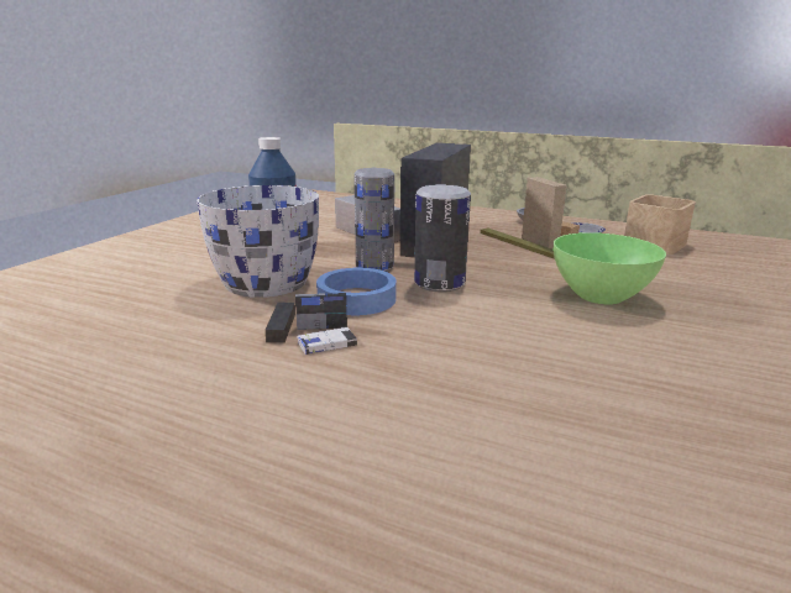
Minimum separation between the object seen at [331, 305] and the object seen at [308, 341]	14mm
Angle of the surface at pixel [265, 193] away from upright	1 deg
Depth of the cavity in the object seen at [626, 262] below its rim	61mm
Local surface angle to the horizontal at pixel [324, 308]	90 deg
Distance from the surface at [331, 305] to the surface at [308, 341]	54mm
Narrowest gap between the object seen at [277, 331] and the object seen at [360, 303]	33mm
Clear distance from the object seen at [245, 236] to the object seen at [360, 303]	24mm
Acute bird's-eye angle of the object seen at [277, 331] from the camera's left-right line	89 deg
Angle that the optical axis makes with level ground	22 deg
